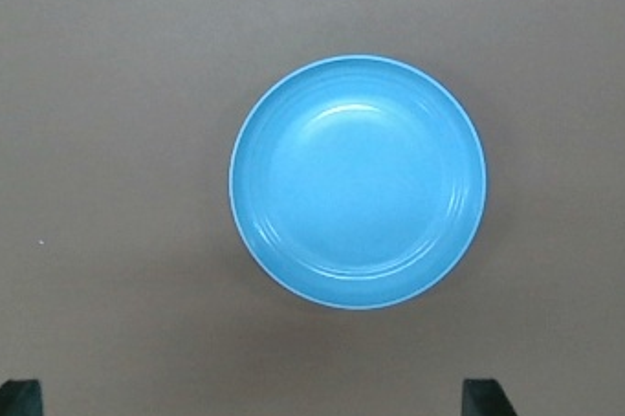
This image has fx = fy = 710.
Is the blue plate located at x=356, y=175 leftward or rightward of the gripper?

Right, I think.

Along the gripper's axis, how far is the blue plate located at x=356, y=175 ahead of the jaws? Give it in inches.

15.8 inches more.

